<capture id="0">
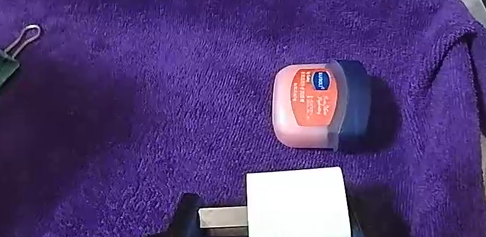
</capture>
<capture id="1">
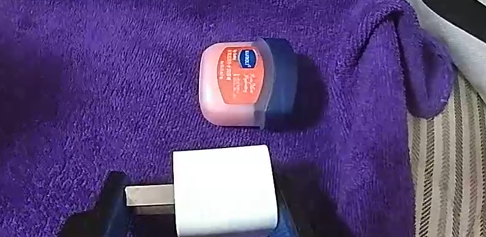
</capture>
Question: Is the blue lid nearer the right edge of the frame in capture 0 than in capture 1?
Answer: Yes.

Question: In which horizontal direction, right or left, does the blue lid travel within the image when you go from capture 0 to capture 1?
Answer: Left.

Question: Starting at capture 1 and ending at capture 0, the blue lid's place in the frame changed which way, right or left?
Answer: Right.

